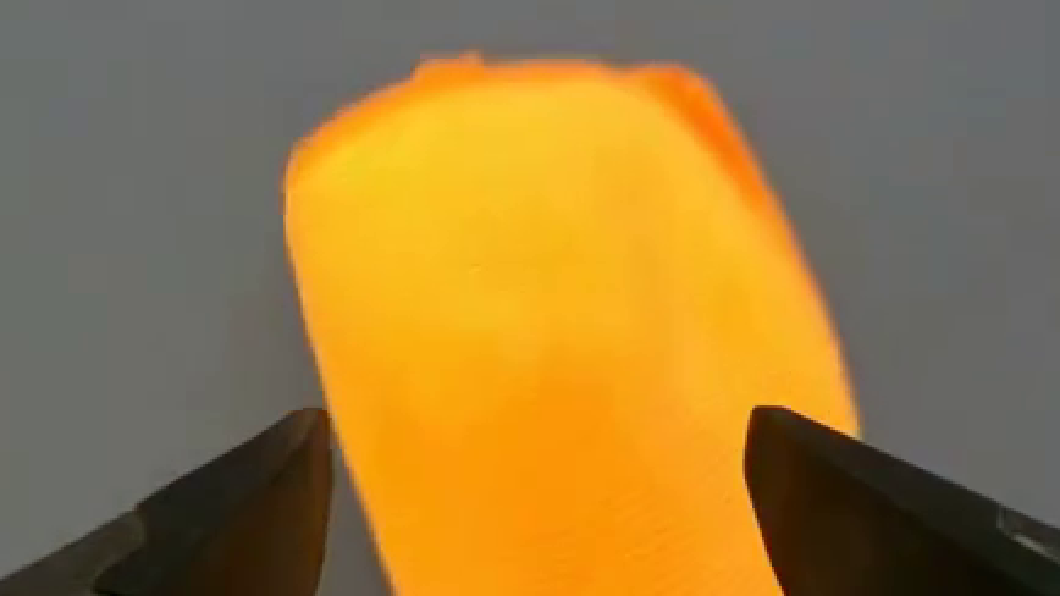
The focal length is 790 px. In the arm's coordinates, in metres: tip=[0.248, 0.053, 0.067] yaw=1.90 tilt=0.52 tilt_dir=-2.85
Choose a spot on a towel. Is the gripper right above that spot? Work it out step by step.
Towel: pixel (570, 377)
Going straight down, the gripper lands at: (521, 450)
Offset right in the picture ≈ 0.008 m
Offset up in the picture ≈ 0.013 m
Picture right, in the arm's axes = (cos(yaw), sin(yaw)) = (cos(1.90), sin(1.90)) = (-0.323, 0.946)
Picture up, in the arm's axes = (-sin(yaw), cos(yaw)) = (-0.946, -0.323)
Move = offset right × picture right + offset up × picture up = 0.008 × (-0.323, 0.946) + 0.013 × (-0.946, -0.323) = (-0.015, 0.003) m
Goal = tip + move = (0.248, 0.053) + (-0.015, 0.003) = (0.233, 0.056) m
Distance to move = √((-0.015)² + 0.003²) = 0.015 m
Lined up (within 0.02 m)? 0.015 < 0.02, so yes
